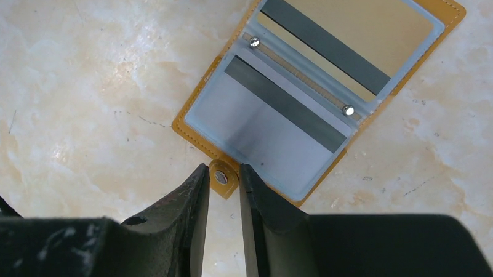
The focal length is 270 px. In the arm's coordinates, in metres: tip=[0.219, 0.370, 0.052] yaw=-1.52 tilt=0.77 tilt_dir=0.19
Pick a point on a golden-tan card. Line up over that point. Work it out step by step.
Golden-tan card: pixel (352, 19)
Where the gripper would land: (232, 157)
Error right in the picture ~ 0.071 m
Error up in the picture ~ 0.084 m
Picture right, in the arm's axes = (cos(yaw), sin(yaw)) = (cos(-1.52), sin(-1.52)) = (0.051, -0.999)
Picture up, in the arm's axes = (-sin(yaw), cos(yaw)) = (0.999, 0.051)
Move = error right * picture right + error up * picture up = 0.071 * (0.051, -0.999) + 0.084 * (0.999, 0.051) = (0.088, -0.067) m
Goal = tip + move = (0.219, 0.370) + (0.088, -0.067) = (0.307, 0.303) m
Distance to move = sqrt(0.088**2 + (-0.067)**2) = 0.111 m
Lined up before moving (within 0.02 m)? 0.111 >= 0.02, so no
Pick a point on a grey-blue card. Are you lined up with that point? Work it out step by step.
Grey-blue card: pixel (261, 130)
Where the gripper would land: (232, 157)
Error right in the picture ~ 0.020 m
Error up in the picture ~ 0.019 m
Picture right, in the arm's axes = (cos(yaw), sin(yaw)) = (cos(-1.52), sin(-1.52)) = (0.051, -0.999)
Picture up, in the arm's axes = (-sin(yaw), cos(yaw)) = (0.999, 0.051)
Move = error right * picture right + error up * picture up = 0.020 * (0.051, -0.999) + 0.019 * (0.999, 0.051) = (0.020, -0.019) m
Goal = tip + move = (0.219, 0.370) + (0.020, -0.019) = (0.239, 0.351) m
Distance to move = sqrt(0.020**2 + (-0.019)**2) = 0.028 m
Lined up (within 0.02 m)? 0.028 >= 0.02, so no
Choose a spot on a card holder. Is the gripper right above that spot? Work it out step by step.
Card holder: pixel (444, 9)
Where the gripper would land: (232, 157)
Error right in the picture ~ 0.124 m
Error up in the picture ~ 0.091 m
Picture right, in the arm's axes = (cos(yaw), sin(yaw)) = (cos(-1.52), sin(-1.52)) = (0.051, -0.999)
Picture up, in the arm's axes = (-sin(yaw), cos(yaw)) = (0.999, 0.051)
Move = error right * picture right + error up * picture up = 0.124 * (0.051, -0.999) + 0.091 * (0.999, 0.051) = (0.097, -0.119) m
Goal = tip + move = (0.219, 0.370) + (0.097, -0.119) = (0.316, 0.251) m
Distance to move = sqrt(0.097**2 + (-0.119)**2) = 0.154 m
Lined up (within 0.02 m)? 0.154 >= 0.02, so no
